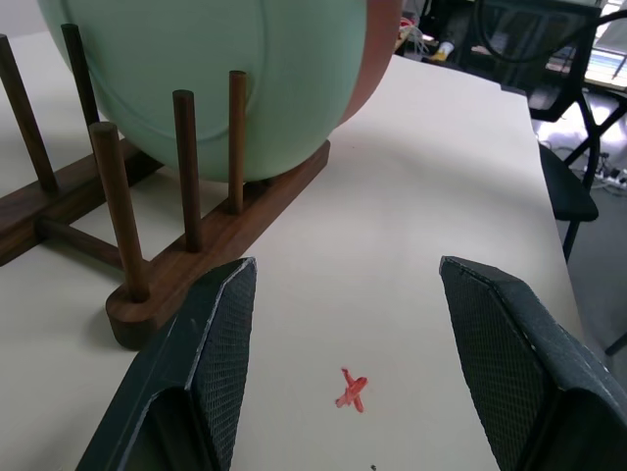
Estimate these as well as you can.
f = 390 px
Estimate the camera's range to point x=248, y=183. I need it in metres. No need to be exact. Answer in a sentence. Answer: The z-distance from the camera to point x=248, y=183 is 0.25 m.
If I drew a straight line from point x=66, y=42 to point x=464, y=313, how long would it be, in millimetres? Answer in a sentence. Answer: From point x=66, y=42 to point x=464, y=313 it is 232 mm.
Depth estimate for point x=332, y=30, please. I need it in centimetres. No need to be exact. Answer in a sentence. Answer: Relative to the camera, point x=332, y=30 sits at a depth of 17 cm.
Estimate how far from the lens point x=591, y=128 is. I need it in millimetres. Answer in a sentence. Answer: The camera is separated from point x=591, y=128 by 1287 mm.
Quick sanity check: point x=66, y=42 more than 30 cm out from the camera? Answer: No
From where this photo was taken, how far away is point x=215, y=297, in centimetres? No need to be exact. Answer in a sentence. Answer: Point x=215, y=297 lies at roughly 7 cm from the camera.
